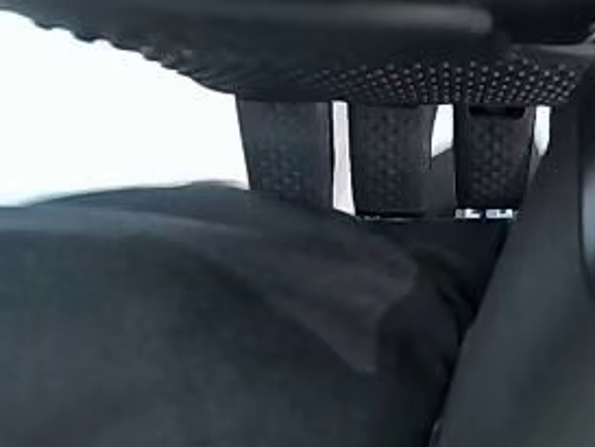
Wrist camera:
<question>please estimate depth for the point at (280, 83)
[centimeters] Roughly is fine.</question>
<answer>The point at (280, 83) sits about 9 cm away.</answer>
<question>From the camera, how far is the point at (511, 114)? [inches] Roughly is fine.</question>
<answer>Roughly 4 in from the viewpoint.</answer>
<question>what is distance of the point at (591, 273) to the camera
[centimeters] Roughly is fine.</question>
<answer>Looks like 6 cm.</answer>
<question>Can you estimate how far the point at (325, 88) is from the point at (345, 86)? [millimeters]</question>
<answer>Around 3 mm.</answer>
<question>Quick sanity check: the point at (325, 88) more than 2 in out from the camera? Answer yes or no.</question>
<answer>yes</answer>
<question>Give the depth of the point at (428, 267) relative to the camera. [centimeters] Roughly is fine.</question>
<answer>I'd estimate 11 cm.</answer>
